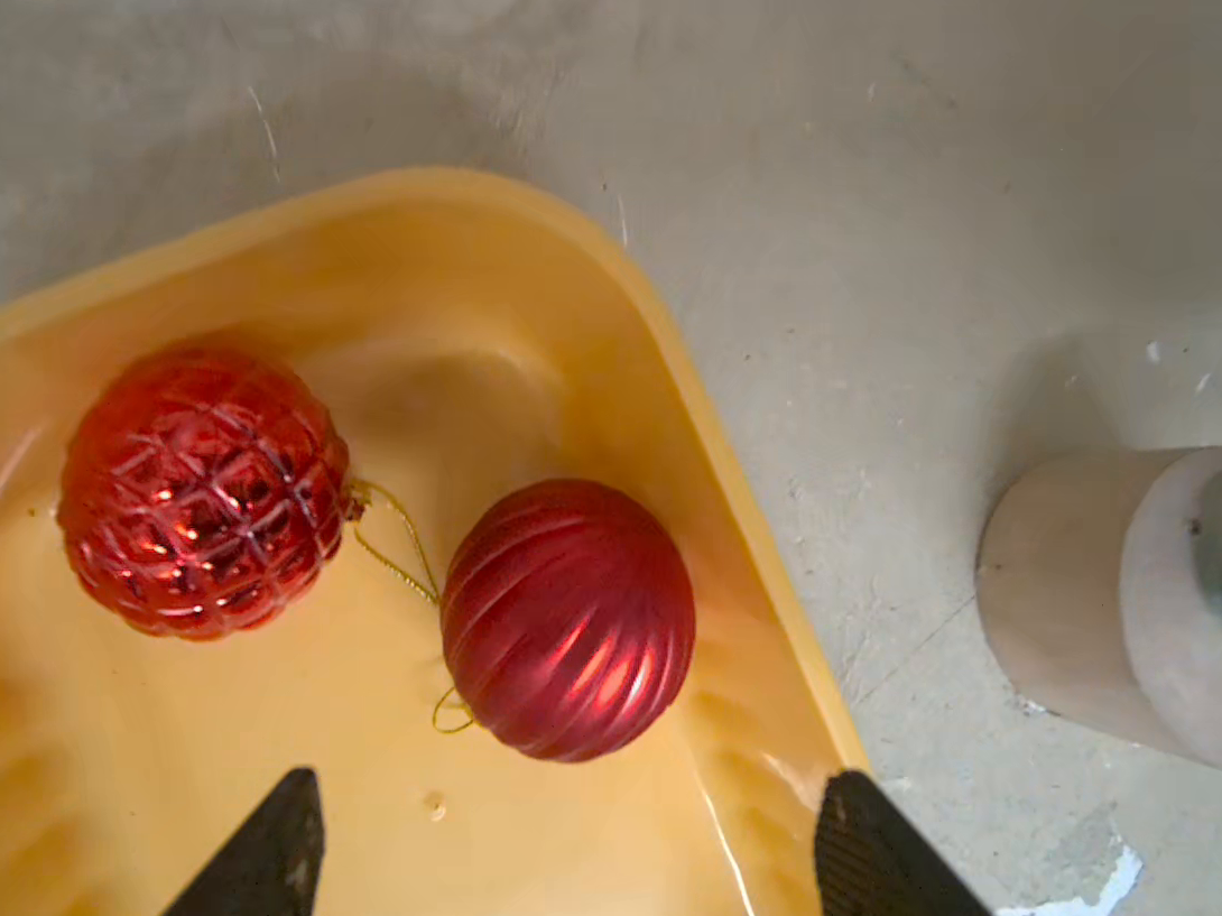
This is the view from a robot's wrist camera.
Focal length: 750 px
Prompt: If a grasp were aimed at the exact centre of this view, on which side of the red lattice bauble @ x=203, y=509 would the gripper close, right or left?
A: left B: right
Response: B

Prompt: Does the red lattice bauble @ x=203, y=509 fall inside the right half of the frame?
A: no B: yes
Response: A

